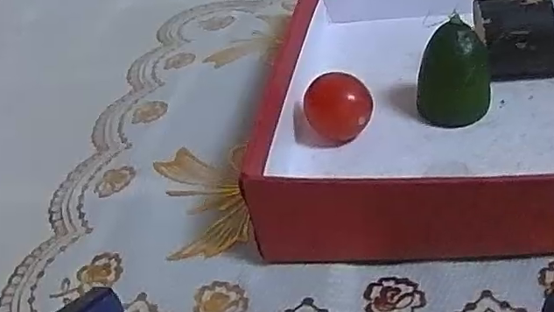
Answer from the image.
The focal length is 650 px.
Question: Which way should the green fruit seen at (455, 85) be pushed to move it toward the nearest side edge of the photo, left or right?
Answer: right

Question: With left and right reversed by mistake, which of the small red tomato seen at (339, 105) or the green fruit seen at (455, 85) would be picked as 'the one on the right'?
Answer: the small red tomato

